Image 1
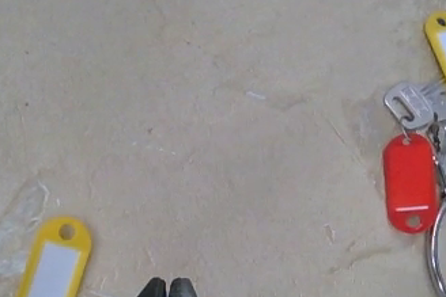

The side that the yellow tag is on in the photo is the right.
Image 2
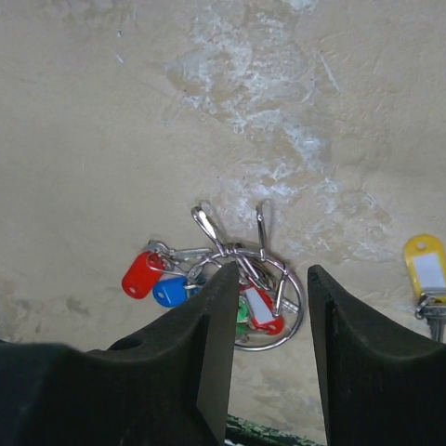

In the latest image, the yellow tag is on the right.
